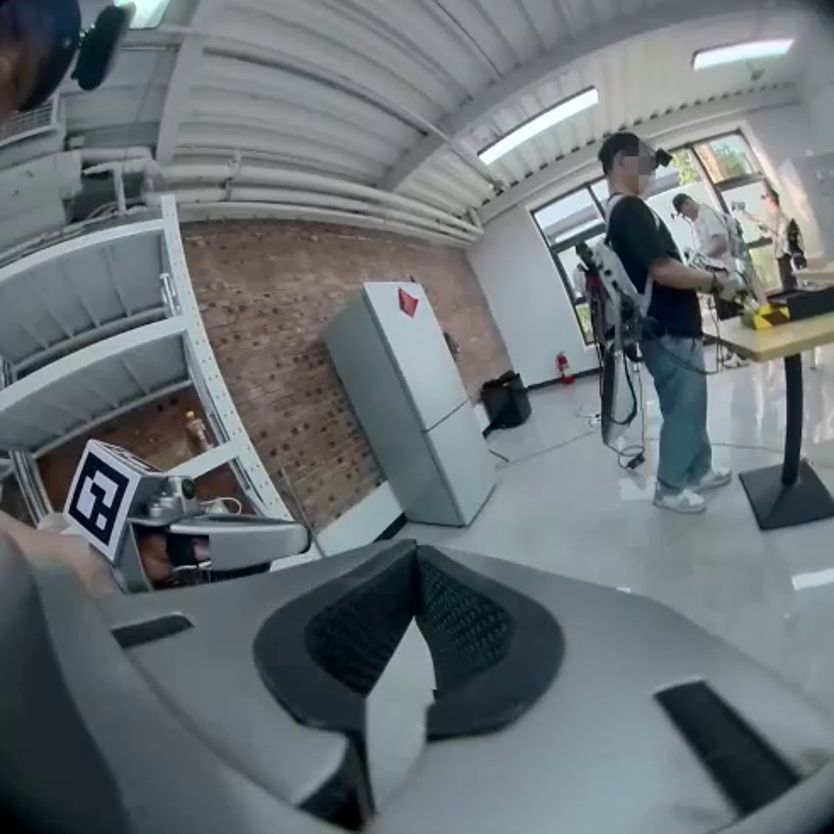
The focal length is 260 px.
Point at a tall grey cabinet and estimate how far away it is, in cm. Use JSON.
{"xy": [411, 401], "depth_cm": 132.4}
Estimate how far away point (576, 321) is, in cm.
310.9
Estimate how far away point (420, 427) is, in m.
1.359
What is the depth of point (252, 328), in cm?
131.7
